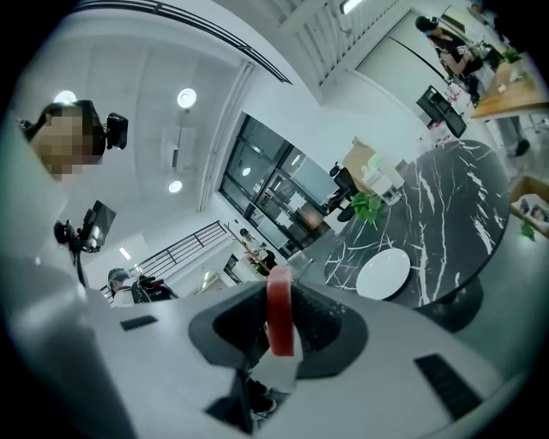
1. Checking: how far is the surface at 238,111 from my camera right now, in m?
3.284 m.
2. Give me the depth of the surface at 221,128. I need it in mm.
3493 mm.
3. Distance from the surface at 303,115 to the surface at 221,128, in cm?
260.4 cm.
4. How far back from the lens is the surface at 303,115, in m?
2.655 m.
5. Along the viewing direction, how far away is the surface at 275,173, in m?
4.002 m.
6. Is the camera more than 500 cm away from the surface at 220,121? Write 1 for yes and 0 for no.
0
